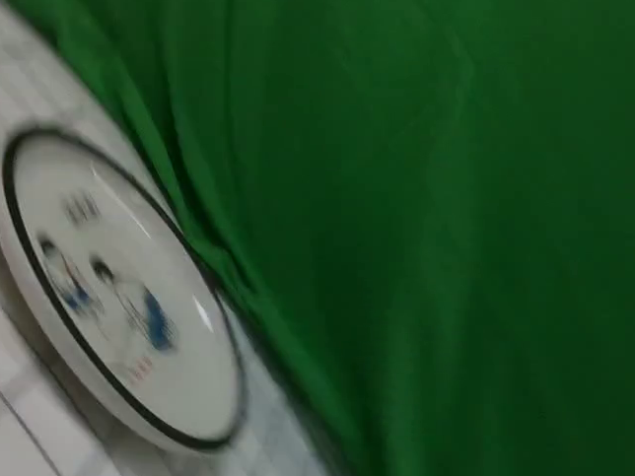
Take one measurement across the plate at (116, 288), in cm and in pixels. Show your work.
Real size ≈ 19.1 cm
Opposite edges: (25, 129), (209, 451)
Size in the image = √((209 − 25)² + (451 − 129)²) = 371 px
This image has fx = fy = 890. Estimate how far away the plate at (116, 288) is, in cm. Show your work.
Depth = focal length × real size ÷ size in the image = 890 × 19.1 ÷ 371 = 45.8 cm
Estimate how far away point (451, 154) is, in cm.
61.6
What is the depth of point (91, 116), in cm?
57.8
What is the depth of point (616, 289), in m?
0.625
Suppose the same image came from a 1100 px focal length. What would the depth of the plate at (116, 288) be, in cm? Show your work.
Depth = focal length × real size ÷ size in the image = 1100 × 19.1 ÷ 371 = 56.6 cm
